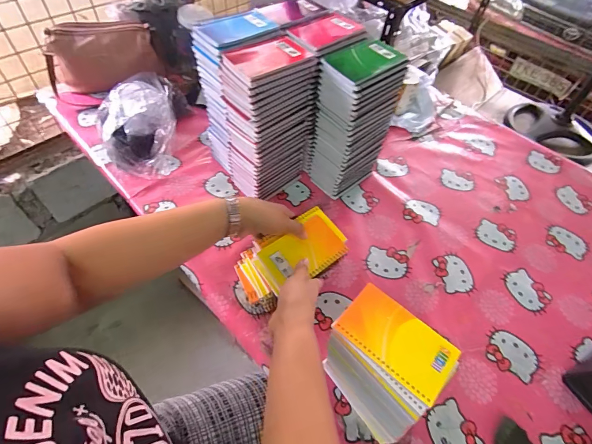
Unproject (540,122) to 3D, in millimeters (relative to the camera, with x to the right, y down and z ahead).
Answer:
(1050, -426, 1445)

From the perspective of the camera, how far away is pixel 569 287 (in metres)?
0.65

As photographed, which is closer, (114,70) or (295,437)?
(295,437)

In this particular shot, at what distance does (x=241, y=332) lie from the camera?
1.868ft

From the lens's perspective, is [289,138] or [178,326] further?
[178,326]

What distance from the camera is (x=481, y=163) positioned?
854mm

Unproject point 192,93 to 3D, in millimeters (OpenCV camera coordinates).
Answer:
(-297, -368, 961)

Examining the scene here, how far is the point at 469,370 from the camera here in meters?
0.55

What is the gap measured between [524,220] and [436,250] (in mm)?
235

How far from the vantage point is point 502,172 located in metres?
0.84

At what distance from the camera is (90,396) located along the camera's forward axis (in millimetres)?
255

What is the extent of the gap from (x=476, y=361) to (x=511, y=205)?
0.39 meters

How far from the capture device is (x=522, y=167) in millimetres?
843

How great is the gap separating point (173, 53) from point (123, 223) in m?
0.77

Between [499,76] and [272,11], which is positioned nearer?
[272,11]

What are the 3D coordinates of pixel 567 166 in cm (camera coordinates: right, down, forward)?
(68.1, -14.0, 84.3)

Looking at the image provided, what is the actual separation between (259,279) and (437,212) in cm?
43.3

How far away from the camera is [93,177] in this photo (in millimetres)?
1104

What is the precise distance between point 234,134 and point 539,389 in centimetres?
67.5

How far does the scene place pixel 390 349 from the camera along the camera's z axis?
390mm

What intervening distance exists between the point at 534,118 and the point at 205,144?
1489 mm

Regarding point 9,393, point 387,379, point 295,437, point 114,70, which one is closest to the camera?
point 9,393

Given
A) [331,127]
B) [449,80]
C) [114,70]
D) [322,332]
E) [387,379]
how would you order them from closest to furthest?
[387,379], [322,332], [331,127], [114,70], [449,80]
